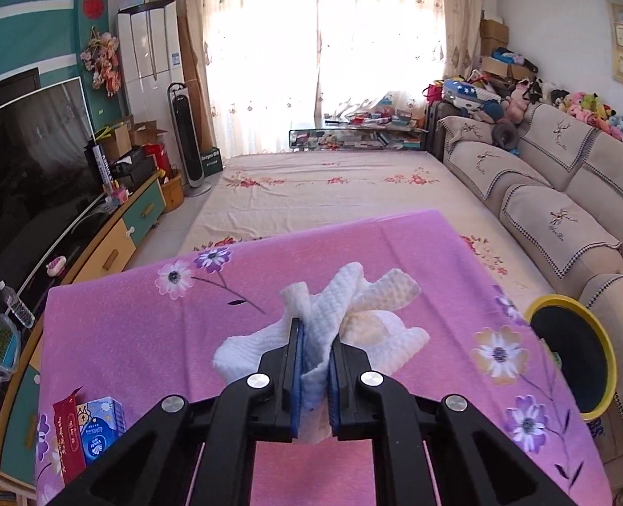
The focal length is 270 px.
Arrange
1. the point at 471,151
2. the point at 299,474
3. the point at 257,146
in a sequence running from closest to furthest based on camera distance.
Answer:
1. the point at 299,474
2. the point at 471,151
3. the point at 257,146

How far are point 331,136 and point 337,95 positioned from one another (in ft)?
1.63

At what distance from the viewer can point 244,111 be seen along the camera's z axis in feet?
7.54

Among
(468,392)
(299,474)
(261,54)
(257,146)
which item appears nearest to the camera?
(299,474)

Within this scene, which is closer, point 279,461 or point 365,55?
point 279,461

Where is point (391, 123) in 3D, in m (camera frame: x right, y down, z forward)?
(0.724, -1.173, 2.203)

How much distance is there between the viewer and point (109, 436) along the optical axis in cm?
14.3

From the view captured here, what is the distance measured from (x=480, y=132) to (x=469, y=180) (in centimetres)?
48.7

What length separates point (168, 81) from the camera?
65.83 inches

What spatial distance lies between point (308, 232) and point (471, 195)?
1.66m

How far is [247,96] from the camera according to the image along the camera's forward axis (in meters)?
2.22

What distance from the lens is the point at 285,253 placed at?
1.039ft

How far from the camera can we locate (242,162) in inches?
82.70

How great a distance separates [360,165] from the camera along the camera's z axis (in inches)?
76.30

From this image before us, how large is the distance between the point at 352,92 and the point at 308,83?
42.4 cm

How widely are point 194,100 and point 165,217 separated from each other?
43.82 inches

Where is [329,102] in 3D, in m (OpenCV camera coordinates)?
(0.181, -1.461, 2.359)

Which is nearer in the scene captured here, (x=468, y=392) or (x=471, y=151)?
(x=468, y=392)

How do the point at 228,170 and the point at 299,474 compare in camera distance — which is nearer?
the point at 299,474

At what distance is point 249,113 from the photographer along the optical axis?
2313 mm

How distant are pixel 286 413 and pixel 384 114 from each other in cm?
269.4

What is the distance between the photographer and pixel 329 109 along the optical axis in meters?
2.40

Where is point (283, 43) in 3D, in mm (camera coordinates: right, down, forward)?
(-243, -1895, 1927)
